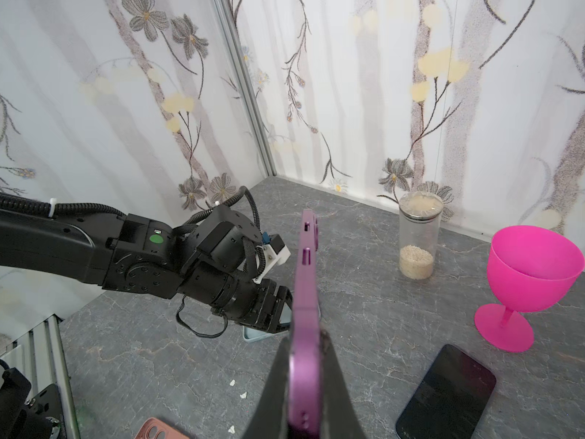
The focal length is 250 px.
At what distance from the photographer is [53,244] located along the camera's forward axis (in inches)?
10.01

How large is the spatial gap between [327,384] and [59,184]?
2.518ft

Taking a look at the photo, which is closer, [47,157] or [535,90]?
[535,90]

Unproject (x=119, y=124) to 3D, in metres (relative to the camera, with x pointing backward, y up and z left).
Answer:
(-0.638, 0.224, 0.431)

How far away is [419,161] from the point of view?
22.33 inches

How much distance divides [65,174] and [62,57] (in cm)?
23.1

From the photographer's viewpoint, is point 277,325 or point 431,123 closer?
point 277,325

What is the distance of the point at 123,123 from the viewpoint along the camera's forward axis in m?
0.643

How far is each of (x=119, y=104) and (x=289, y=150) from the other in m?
0.484

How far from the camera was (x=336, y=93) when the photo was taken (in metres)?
0.625

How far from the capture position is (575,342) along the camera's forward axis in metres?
0.343

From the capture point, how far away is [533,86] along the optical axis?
1.221 feet

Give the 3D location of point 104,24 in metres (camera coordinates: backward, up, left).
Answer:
(-0.564, 0.409, 0.420)

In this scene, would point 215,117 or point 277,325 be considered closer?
point 277,325

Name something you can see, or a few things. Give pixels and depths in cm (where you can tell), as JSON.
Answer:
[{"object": "purple phone", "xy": [305, 273]}, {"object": "tabletop", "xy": [381, 323], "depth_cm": 43.5}]

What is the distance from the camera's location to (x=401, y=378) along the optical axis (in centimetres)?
36.9

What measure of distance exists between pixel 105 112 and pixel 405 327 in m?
0.788

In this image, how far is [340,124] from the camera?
0.668 metres
